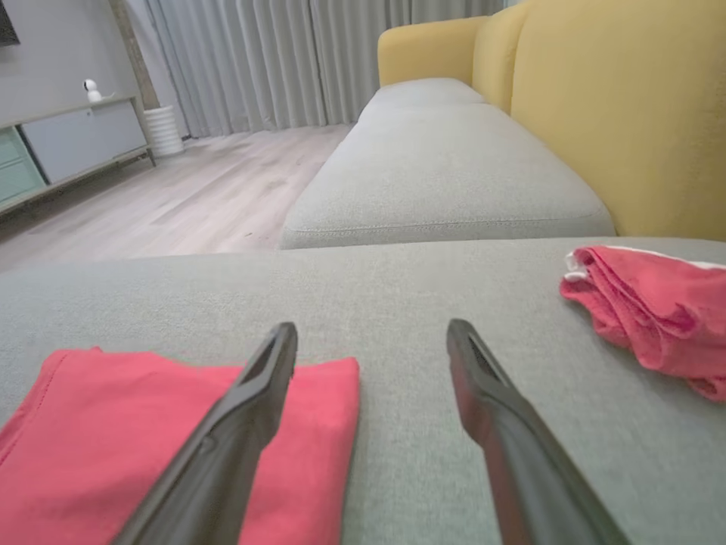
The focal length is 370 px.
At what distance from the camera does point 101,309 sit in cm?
37.2

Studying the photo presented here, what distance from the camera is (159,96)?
3340 mm

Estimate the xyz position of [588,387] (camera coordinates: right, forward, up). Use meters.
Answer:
(0.140, 0.223, -0.071)

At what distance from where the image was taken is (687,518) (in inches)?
6.14

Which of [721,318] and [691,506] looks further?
[721,318]

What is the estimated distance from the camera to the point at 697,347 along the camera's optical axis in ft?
0.640

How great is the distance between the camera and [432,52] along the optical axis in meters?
2.460

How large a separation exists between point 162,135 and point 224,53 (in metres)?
1.038

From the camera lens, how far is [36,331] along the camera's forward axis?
0.352 m

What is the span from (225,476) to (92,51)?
12.103 feet

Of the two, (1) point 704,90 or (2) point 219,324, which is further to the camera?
(1) point 704,90

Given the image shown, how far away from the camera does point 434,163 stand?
2.368 ft

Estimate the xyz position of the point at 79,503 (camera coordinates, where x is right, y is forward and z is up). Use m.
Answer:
(-0.130, 0.157, -0.105)

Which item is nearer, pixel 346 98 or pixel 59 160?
pixel 59 160

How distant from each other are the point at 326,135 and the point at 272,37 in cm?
103.9

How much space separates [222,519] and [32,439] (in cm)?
21.6

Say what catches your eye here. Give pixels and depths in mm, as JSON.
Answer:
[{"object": "garment", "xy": [131, 439], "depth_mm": 183}]

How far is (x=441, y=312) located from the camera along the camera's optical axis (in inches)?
11.79
